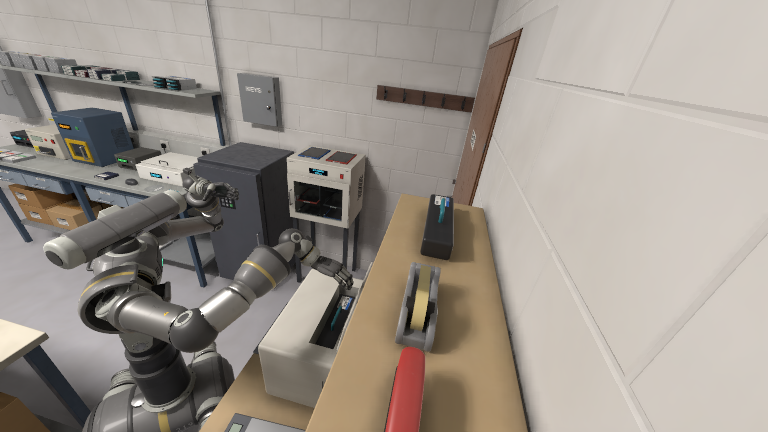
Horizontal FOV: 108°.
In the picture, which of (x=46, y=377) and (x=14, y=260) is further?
(x=14, y=260)

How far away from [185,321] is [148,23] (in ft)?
9.07

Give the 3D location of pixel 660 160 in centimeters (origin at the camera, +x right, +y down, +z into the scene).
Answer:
(23.6, -4.7, 24.2)

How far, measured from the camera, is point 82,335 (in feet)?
6.62

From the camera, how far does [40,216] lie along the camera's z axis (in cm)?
267.2

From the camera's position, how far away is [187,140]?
8.471ft

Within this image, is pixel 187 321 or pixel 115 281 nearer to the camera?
pixel 187 321

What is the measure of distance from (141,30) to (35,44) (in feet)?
3.94

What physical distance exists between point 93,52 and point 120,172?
1123 millimetres

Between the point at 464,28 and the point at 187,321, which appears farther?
the point at 464,28

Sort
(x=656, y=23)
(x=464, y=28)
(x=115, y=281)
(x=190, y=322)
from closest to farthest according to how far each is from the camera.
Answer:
(x=656, y=23) < (x=190, y=322) < (x=115, y=281) < (x=464, y=28)

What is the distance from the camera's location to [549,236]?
1.381 feet

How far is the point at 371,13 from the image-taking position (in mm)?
1880

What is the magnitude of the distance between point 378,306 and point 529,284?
257 mm

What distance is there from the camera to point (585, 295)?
308mm

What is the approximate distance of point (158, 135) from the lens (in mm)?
2622

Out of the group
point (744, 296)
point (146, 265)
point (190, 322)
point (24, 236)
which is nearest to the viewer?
point (744, 296)

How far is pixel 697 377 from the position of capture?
0.18 metres

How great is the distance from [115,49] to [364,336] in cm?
335.3

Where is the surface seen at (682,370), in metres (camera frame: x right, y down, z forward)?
(0.198, 0.103, 0.189)

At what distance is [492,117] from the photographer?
104.9cm

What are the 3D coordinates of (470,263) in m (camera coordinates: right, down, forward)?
(0.199, 0.109, 0.653)

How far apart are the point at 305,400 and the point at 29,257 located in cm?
346.2
